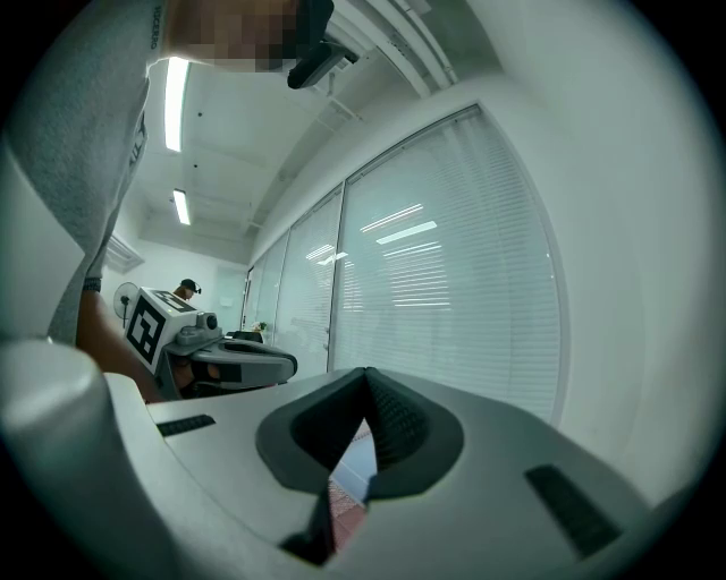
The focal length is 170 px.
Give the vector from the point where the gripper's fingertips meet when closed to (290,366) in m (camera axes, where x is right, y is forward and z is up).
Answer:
(-0.069, 0.058, -0.032)

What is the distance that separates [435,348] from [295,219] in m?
1.936

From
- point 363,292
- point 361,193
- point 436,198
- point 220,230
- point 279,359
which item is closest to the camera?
point 279,359

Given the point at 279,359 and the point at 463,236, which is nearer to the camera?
the point at 279,359

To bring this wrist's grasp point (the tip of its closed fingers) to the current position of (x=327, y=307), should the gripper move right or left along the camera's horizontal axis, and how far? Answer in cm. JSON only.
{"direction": "left", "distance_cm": 22.2}

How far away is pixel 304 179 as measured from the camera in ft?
6.656

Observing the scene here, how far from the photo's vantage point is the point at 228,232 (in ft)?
12.024

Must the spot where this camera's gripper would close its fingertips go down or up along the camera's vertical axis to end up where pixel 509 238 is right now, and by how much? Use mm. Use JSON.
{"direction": "up", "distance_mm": 218}

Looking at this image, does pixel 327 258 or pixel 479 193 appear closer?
pixel 479 193

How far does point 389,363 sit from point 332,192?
4.542 feet

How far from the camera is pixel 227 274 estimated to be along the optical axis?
3.633 meters

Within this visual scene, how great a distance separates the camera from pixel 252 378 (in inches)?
5.60

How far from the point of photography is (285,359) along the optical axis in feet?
0.539

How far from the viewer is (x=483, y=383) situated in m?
0.450

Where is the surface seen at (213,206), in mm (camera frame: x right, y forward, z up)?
(-3170, 2781, 1706)

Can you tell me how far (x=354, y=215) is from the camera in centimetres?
111.0

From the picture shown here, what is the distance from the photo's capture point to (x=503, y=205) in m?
0.490

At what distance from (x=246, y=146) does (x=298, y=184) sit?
0.933m

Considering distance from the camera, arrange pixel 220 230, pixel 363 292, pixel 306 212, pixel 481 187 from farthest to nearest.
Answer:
1. pixel 220 230
2. pixel 306 212
3. pixel 363 292
4. pixel 481 187

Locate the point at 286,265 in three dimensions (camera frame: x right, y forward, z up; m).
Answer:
(-0.852, 1.824, 0.234)

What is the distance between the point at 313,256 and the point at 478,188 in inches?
47.47

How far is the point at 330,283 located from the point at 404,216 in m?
0.614

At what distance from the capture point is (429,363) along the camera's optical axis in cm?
60.1

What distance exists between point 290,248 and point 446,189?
1.660 meters

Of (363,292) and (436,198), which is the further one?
(363,292)

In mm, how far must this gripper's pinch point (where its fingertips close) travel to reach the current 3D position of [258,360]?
108

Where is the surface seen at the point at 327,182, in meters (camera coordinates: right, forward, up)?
(-0.333, 1.469, 0.986)
